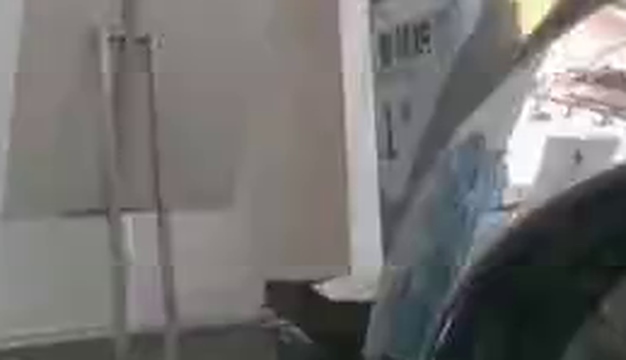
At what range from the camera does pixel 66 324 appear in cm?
307.7

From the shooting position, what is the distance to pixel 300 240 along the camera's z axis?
3463 millimetres

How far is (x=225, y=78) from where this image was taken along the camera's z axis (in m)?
1.605

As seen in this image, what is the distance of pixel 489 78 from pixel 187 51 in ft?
3.972

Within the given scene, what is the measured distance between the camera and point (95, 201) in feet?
4.890

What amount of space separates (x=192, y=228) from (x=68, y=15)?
6.468 feet

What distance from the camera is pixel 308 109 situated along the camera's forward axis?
3.459 m

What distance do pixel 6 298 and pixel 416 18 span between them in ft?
9.442

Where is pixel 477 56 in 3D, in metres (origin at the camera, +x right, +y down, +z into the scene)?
(0.075, -0.058, 0.394)

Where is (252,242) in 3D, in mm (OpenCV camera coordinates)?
(-262, 264, 3375)

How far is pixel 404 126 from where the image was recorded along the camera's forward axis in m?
0.460

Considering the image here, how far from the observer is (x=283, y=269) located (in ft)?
11.273

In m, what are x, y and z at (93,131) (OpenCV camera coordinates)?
(-0.410, -0.090, 1.450)

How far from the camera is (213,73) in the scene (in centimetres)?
158.5

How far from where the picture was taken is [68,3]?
1352 millimetres
